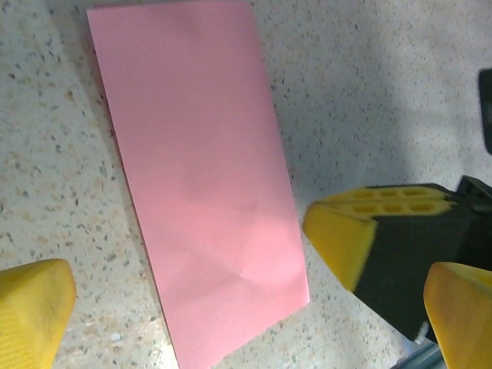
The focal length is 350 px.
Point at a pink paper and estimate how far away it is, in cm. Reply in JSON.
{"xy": [187, 85], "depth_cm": 19.5}
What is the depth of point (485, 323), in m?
0.071
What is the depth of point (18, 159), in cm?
14.7
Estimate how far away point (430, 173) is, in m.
0.355
